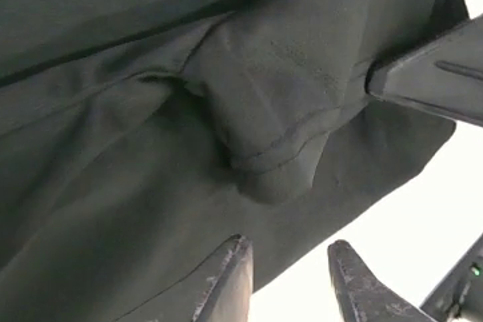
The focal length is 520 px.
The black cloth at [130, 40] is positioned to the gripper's left.
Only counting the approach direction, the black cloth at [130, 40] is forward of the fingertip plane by 0.055 m.
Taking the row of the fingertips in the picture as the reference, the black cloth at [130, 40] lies above it.
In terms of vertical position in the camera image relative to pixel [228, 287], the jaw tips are further up.
